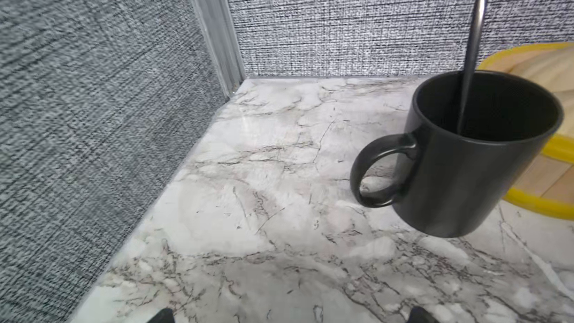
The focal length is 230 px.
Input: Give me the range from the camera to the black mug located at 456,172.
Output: 0.148 m.
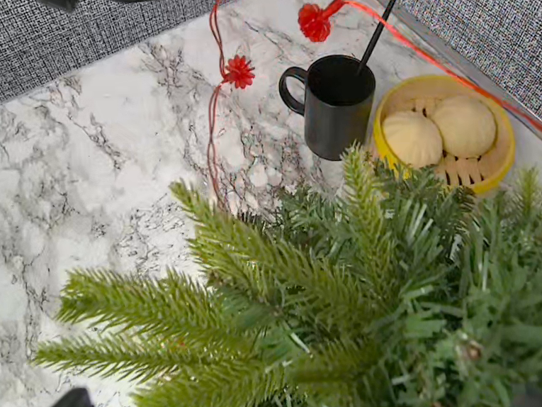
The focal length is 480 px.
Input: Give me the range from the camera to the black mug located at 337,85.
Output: 0.597 m.
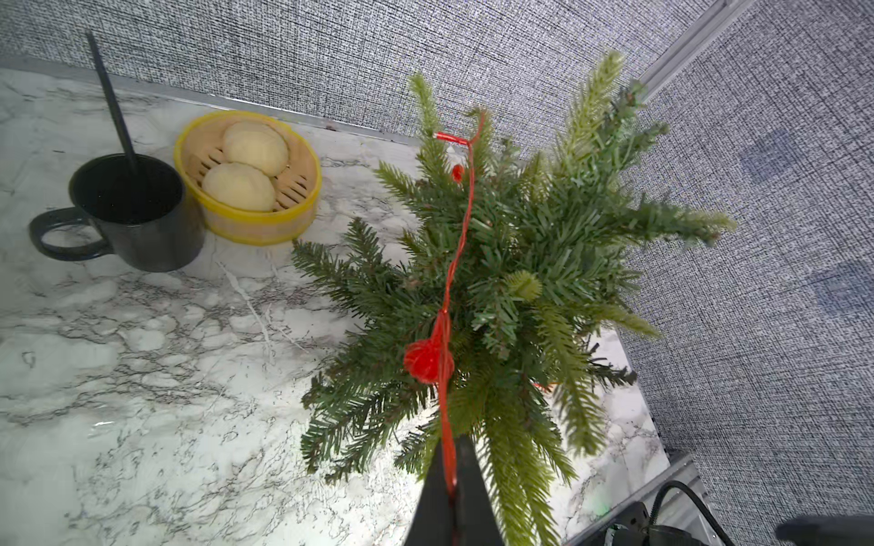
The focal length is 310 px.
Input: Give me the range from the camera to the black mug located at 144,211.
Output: 0.340 m.
